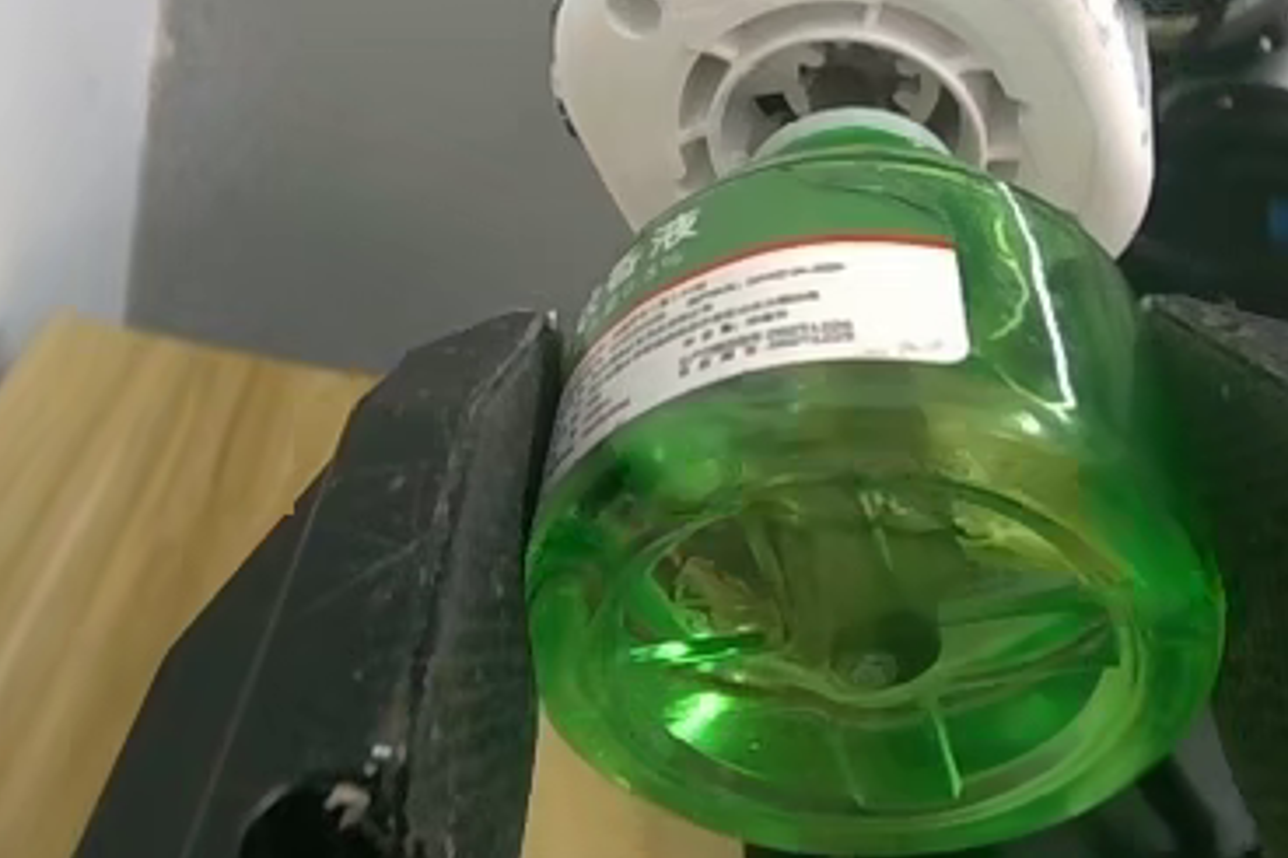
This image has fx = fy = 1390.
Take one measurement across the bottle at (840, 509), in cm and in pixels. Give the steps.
Physical span ~ 5.0 cm
Endpoints: (739, 169), (944, 854)
Span in pixels = sqrt((944 - 739)**2 + (854 - 169)**2) = 715 px
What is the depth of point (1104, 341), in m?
0.09
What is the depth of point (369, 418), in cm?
7.8
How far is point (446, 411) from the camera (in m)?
0.08
